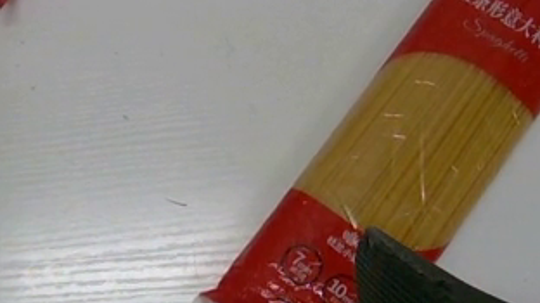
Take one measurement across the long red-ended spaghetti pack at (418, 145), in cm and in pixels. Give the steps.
Actual size ≈ 7.9 cm
Edge pixels: (357, 104), (483, 189)
Apparent size = √((483 − 357)² + (189 − 104)²) = 152 px
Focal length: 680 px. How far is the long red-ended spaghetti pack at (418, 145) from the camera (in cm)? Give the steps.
Distance from the camera = focal length × actual size ÷ apparent size = 680 × 7.9 ÷ 152 = 35.3 cm
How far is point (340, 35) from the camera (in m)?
0.396
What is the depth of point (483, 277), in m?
0.363
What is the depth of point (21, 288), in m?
0.369
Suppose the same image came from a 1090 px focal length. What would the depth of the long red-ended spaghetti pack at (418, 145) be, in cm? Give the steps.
Distance from the camera = focal length × actual size ÷ apparent size = 1090 × 7.9 ÷ 152 = 56.7 cm
